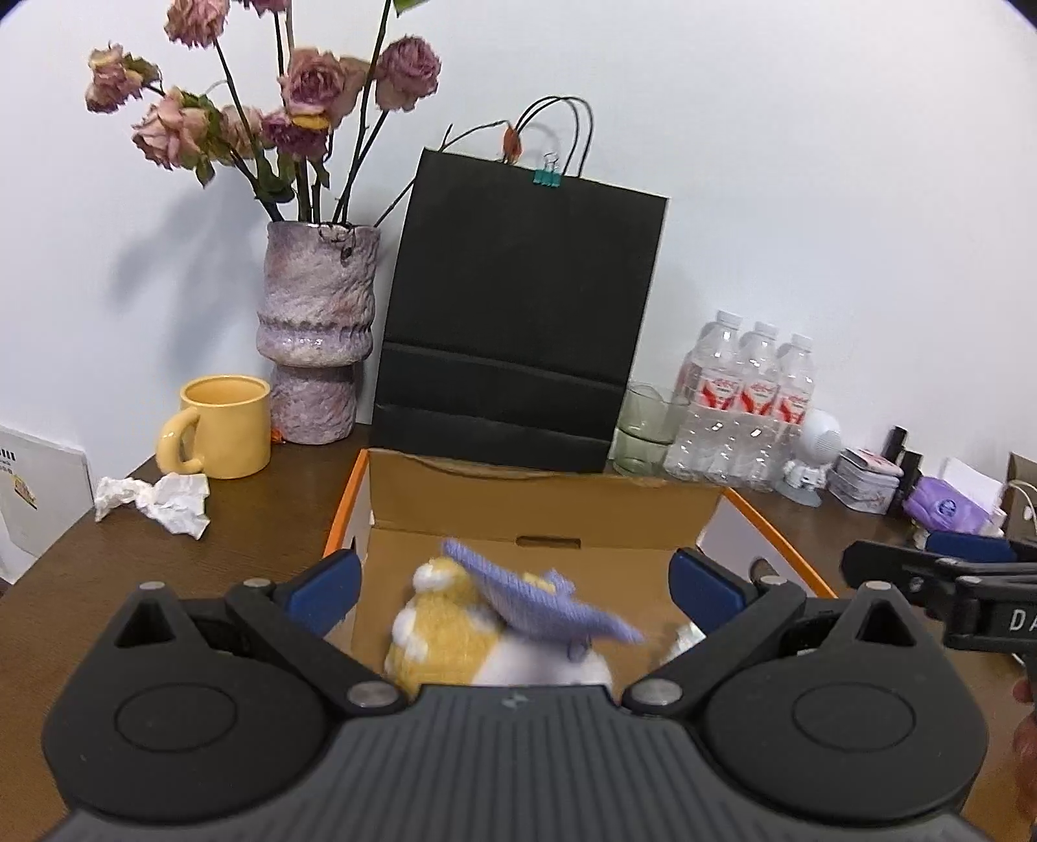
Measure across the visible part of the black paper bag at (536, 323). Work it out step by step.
Actual span ≈ 25.1 cm
Edge pixels: (390, 294), (637, 343)
Span in the image = √((637 - 390)² + (343 - 294)²) = 252 px
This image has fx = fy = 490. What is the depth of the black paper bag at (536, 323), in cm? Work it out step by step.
Depth = focal length · actual span / span in the image = 490 · 25.1 / 252 = 48.8 cm
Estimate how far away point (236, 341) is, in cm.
56.2
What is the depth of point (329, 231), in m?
0.413
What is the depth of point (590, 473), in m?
0.524
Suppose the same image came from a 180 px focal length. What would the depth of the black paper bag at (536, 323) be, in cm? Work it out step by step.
Depth = focal length · actual span / span in the image = 180 · 25.1 / 252 = 17.9 cm
